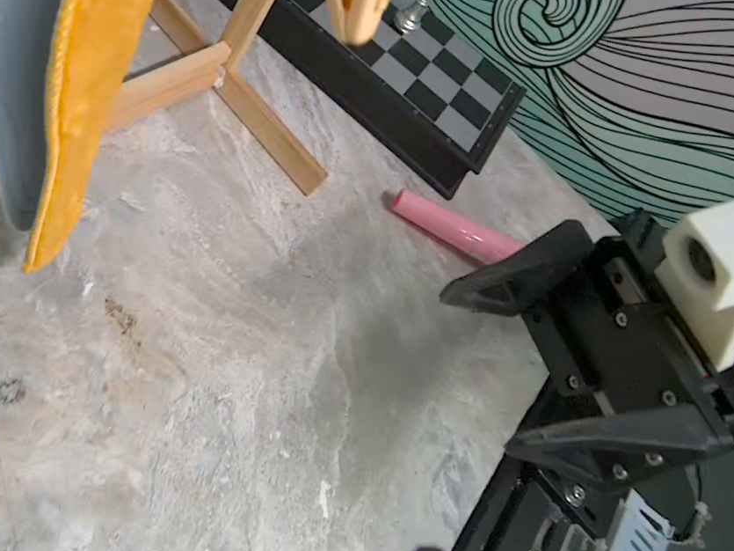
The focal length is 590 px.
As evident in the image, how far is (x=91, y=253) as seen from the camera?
0.384 m

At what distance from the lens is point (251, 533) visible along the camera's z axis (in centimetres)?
36.8

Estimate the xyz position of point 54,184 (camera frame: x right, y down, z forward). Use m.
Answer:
(-0.146, -0.039, 0.249)

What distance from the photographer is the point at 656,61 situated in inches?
29.23

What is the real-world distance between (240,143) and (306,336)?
0.579 ft

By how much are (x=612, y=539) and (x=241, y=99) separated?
44.2 cm

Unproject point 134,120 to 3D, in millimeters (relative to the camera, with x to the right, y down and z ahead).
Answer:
(-189, -119, 452)

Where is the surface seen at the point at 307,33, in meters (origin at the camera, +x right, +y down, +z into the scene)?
(-0.061, -0.228, 0.590)

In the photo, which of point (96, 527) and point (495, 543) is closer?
point (96, 527)

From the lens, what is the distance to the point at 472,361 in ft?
1.781

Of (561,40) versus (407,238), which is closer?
(407,238)

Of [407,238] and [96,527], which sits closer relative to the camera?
[96,527]

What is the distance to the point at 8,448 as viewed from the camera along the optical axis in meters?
0.301

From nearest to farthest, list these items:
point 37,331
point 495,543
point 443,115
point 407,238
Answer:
point 37,331, point 495,543, point 407,238, point 443,115

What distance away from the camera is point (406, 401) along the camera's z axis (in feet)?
1.586

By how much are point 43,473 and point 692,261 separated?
0.339 metres

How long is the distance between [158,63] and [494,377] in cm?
38.9

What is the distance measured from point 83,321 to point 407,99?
0.385m

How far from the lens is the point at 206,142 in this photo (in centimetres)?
49.4

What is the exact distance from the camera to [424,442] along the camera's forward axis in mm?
475

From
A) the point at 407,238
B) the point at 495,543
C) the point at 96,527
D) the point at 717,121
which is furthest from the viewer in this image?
the point at 717,121

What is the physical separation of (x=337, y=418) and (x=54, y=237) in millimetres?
238

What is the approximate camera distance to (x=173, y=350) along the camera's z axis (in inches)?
15.29
